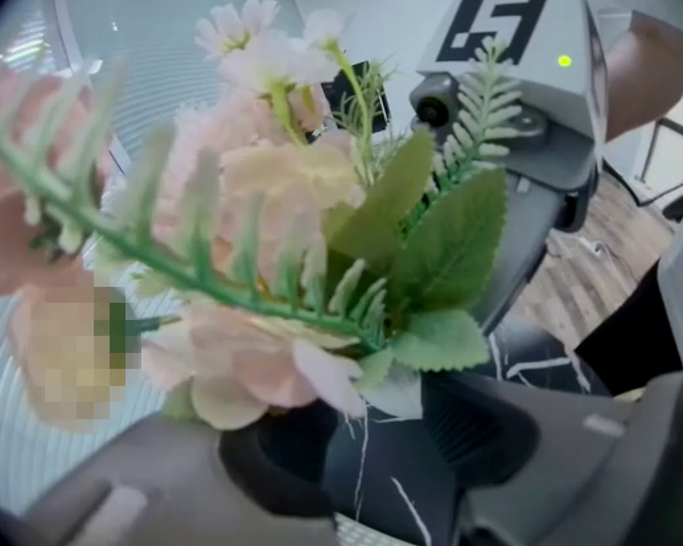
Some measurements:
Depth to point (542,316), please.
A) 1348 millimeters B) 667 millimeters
B
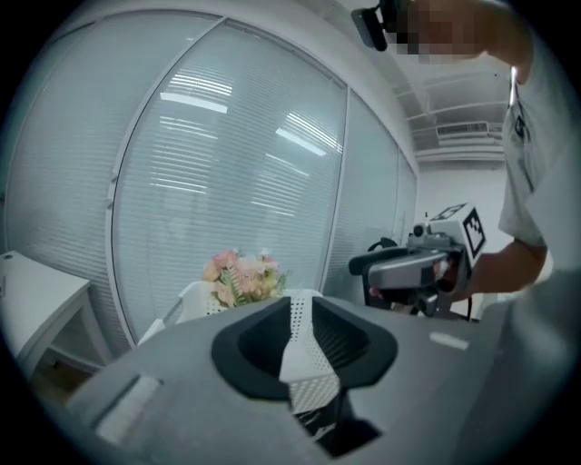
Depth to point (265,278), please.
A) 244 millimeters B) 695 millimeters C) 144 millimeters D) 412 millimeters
A
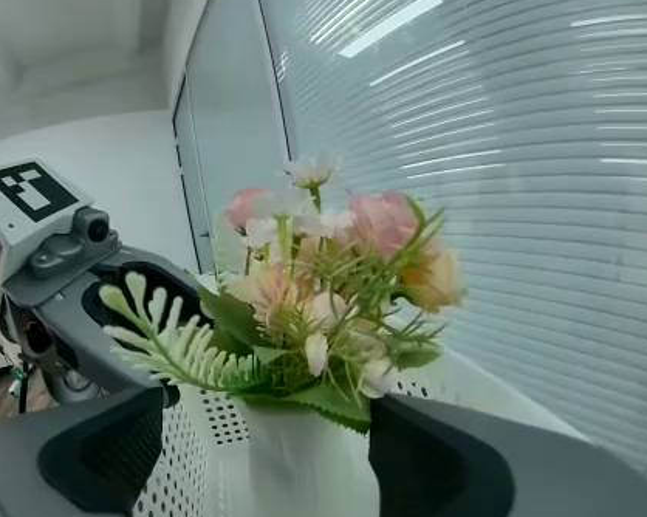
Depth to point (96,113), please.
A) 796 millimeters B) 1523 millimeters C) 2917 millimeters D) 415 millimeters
B
